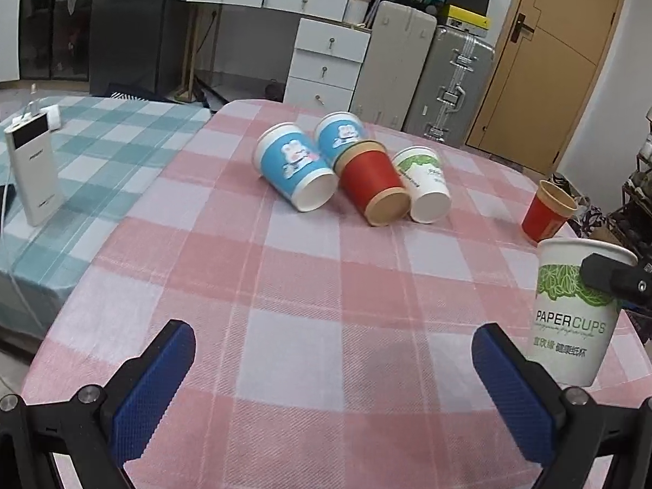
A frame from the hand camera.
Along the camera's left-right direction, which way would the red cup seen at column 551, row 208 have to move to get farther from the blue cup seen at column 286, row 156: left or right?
right
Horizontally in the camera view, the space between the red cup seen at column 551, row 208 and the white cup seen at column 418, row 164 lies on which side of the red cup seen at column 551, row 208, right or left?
left
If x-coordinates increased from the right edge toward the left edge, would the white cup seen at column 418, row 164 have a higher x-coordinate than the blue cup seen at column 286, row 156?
no
